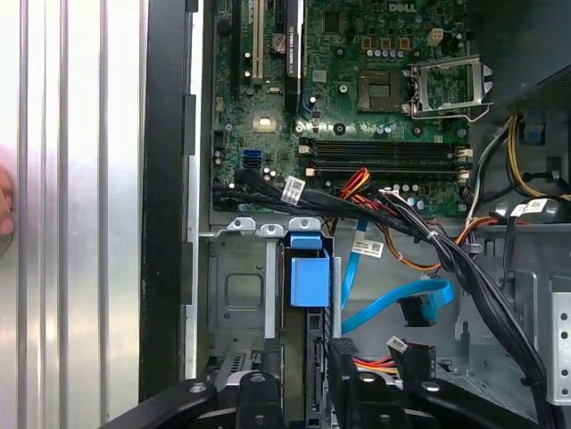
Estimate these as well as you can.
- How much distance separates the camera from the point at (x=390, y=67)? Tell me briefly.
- About 33.9cm from the camera.
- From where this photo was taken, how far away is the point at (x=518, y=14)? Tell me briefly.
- The depth is 28.1cm.
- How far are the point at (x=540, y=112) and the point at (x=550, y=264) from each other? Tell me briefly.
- Somewhere around 15.8cm.
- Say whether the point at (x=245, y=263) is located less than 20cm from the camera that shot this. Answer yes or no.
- no
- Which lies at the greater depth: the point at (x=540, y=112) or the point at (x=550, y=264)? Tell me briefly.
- It's the point at (x=540, y=112).
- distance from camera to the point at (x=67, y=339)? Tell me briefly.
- Approximately 34.3cm.
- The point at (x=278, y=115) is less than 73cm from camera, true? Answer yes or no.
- yes
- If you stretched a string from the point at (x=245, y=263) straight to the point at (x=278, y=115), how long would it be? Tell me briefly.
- About 14.4cm, straight-line.
